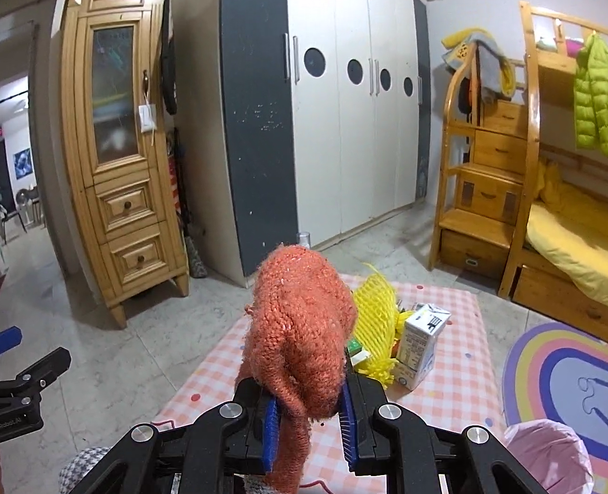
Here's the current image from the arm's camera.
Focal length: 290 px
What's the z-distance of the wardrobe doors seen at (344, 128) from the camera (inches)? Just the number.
65.0
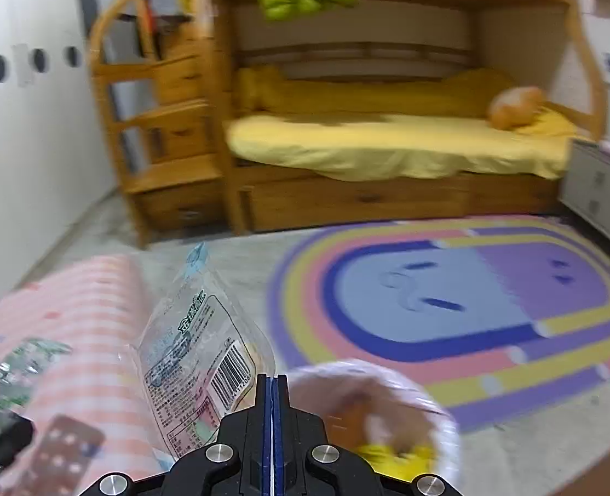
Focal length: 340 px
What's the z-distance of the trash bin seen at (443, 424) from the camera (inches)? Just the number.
12.9
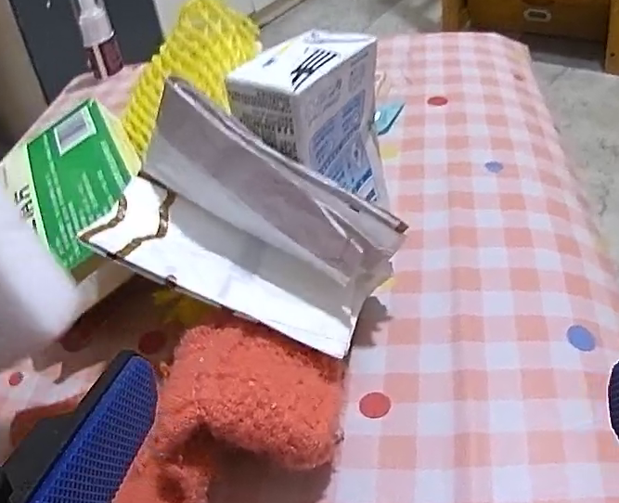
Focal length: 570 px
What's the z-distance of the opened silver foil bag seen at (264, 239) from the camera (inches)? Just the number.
9.7
